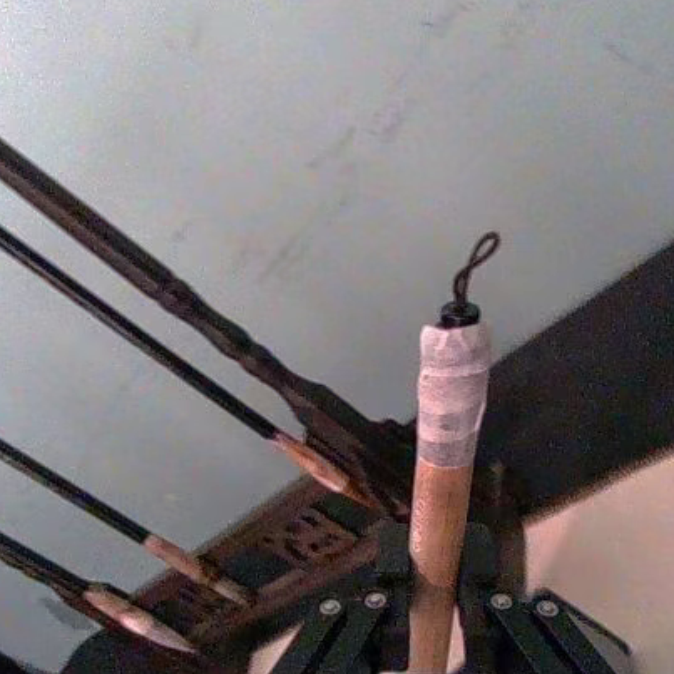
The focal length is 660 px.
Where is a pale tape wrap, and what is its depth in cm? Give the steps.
Pixel: (457, 357)
Opposite edges: (418, 393), (485, 396)
Apparent span = √((485 − 418)² + (396 − 393)²) = 67 px
True span ≈ 1.3 cm
Distance = focal length × true span ÷ apparent span = 660 × 1.3 ÷ 67 = 12.8 cm
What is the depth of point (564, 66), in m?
0.342
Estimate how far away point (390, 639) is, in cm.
13.3
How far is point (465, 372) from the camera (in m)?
0.122
